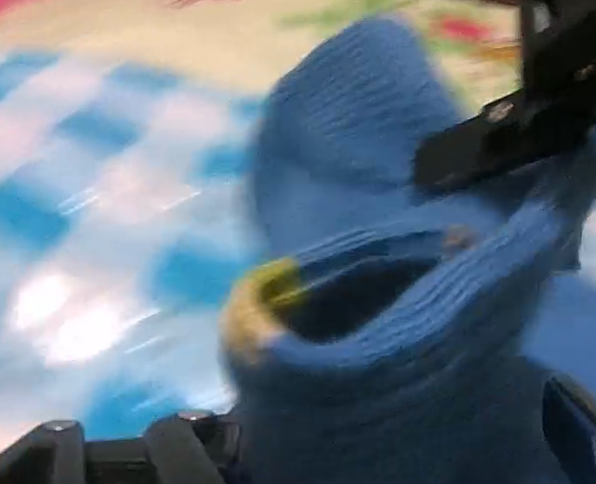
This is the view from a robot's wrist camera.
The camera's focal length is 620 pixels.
Seen from the camera, of the point at 122,223 and the point at 554,5 the further one is the point at 122,223.
The range from the camera to the point at 220,430 is 10.8 centimeters.
The distance between the lens and the point at 542,11 is 10.5 centimeters.
From where the picture was taken, the point at 186,190 is about 40.0 centimeters away.
In this image, the depth of the point at 96,202 is roughly 36.7 centimeters.
The point at 120,296 has a depth from the camera of 30.7 centimeters.
The point at 186,190 lies at a distance from the point at 120,296 of about 11.3 centimeters.
